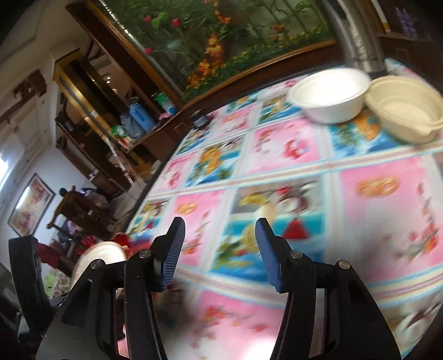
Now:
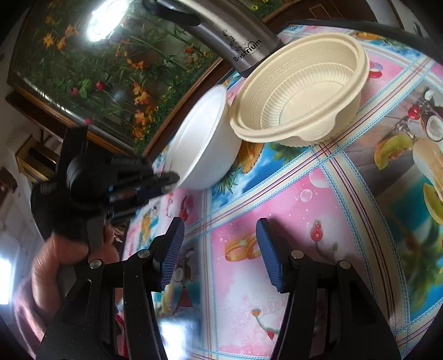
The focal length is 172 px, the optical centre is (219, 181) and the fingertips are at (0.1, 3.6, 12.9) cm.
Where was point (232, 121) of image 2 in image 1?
[369, 95]
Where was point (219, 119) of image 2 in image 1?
[365, 90]
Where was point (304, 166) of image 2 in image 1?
[410, 152]
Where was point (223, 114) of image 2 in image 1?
[367, 88]
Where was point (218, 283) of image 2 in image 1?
[349, 214]
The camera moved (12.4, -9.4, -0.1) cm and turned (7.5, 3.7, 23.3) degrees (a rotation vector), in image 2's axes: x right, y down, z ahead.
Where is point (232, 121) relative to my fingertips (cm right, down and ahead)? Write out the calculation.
Same point in image 1: (369, 95)
Lens distortion: too large to triangulate
Estimated depth ≈ 14.6 cm
Right of the camera ≈ 1.2 cm
Down from the camera ≈ -5.3 cm
From the fingertips = (right, down, depth) − fingertips = (1.2, -5.3, 14.6) − (0.1, 3.6, 12.9) = (1.1, -8.9, 1.7) cm
Would the fingertips close on that exact spot? no
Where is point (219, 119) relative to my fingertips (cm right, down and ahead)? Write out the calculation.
Same point in image 1: (365, 90)
Lens distortion: too large to triangulate
Estimated depth ≈ 15.1 cm
Right of the camera ≈ 0.1 cm
Down from the camera ≈ -5.7 cm
From the fingertips = (right, down, depth) − fingertips = (0.1, -5.7, 15.1) − (0.1, 3.6, 12.9) = (0.0, -9.3, 2.2) cm
Would the fingertips close on that exact spot? no
